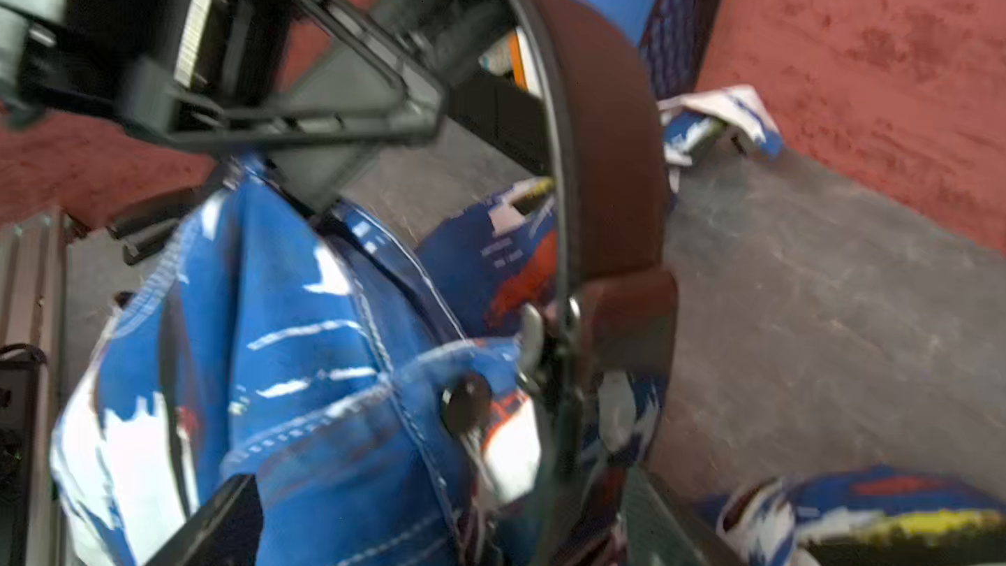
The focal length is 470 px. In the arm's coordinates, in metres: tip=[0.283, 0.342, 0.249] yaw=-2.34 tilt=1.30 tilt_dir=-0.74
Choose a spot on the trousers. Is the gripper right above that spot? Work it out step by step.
Trousers: pixel (329, 404)
Going straight down, the gripper lands: below the picture
Error right in the picture ≈ -0.031 m
Error up in the picture ≈ 0.026 m
Picture right, in the arm's axes = (cos(yaw), sin(yaw)) = (cos(-2.34), sin(-2.34)) = (-0.696, -0.718)
Picture up, in the arm's axes = (-sin(yaw), cos(yaw)) = (0.718, -0.696)
Move = error right × picture right + error up × picture up = -0.031 × (-0.696, -0.718) + 0.026 × (0.718, -0.696) = (0.040, 0.004) m
Goal = tip + move = (0.283, 0.342) + (0.040, 0.004) = (0.323, 0.346) m
Length of the move = √(0.040² + 0.004²) = 0.040 m
Lined up (within 0.02 m)? 0.040 ≥ 0.02, so no
